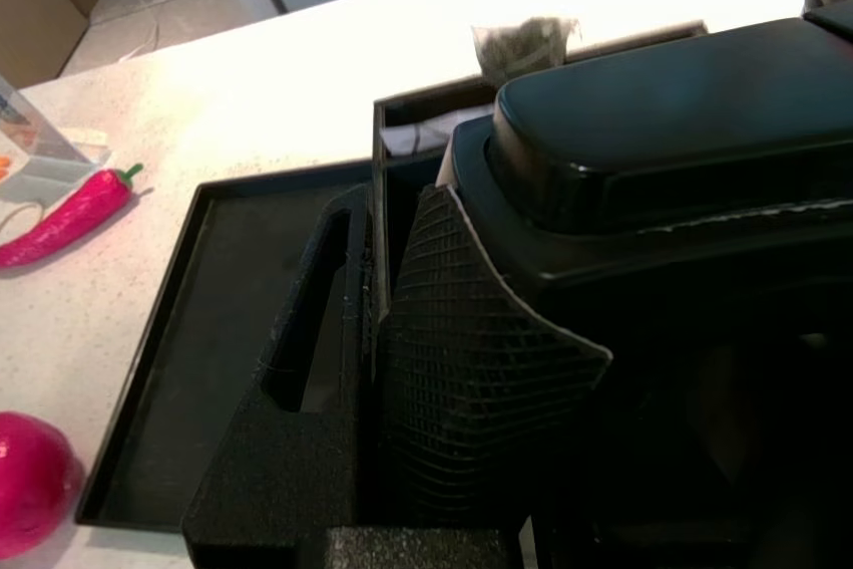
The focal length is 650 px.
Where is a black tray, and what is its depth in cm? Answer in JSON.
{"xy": [251, 219], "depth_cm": 46.7}
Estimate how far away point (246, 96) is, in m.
0.561
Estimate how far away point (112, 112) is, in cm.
63.7
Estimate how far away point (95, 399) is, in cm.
43.0
